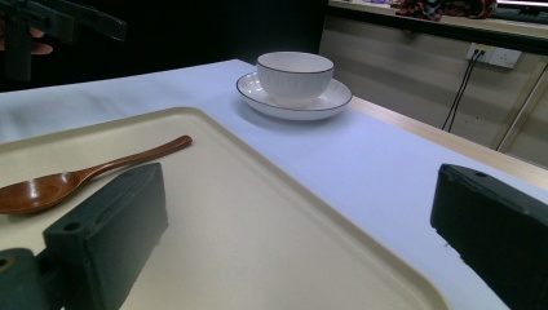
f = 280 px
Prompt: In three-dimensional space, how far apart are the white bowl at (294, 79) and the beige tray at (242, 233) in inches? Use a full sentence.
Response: The real-world distance between the white bowl at (294, 79) and the beige tray at (242, 233) is approximately 8.9 inches.

